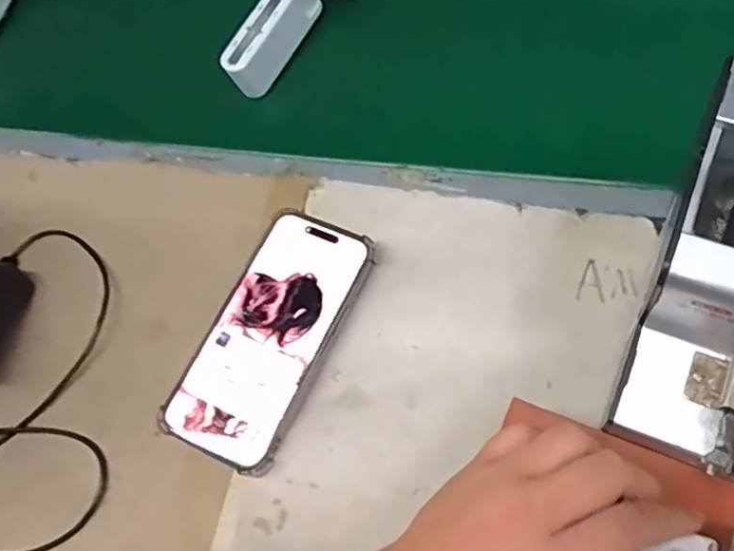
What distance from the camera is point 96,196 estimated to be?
531 millimetres

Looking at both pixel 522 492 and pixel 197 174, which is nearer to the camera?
pixel 522 492

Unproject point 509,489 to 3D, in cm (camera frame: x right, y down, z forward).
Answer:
(6.7, 10.0, 29.3)

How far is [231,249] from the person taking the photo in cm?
46.9

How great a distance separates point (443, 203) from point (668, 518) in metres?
0.243

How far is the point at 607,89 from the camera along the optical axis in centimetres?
79.7

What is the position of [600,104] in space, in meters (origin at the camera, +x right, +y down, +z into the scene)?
(0.316, -0.231, 0.807)

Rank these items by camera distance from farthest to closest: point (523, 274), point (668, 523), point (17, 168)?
1. point (17, 168)
2. point (523, 274)
3. point (668, 523)

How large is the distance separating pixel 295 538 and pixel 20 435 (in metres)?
0.202

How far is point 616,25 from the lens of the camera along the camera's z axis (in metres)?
0.738

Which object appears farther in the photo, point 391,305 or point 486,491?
point 391,305

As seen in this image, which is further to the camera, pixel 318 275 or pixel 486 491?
pixel 318 275

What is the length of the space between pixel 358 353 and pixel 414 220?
97 mm

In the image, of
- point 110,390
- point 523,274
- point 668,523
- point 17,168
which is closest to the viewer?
point 668,523

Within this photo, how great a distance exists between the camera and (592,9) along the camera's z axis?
0.725 meters

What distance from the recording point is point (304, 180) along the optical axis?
0.474m

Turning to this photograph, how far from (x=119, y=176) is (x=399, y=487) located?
0.316 m

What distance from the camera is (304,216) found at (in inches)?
17.92

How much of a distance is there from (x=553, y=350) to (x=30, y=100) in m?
0.633

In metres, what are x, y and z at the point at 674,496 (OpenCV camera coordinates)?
(0.146, 0.106, 0.285)

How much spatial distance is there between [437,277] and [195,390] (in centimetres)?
16.9

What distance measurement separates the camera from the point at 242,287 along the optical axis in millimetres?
449

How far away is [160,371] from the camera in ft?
1.505
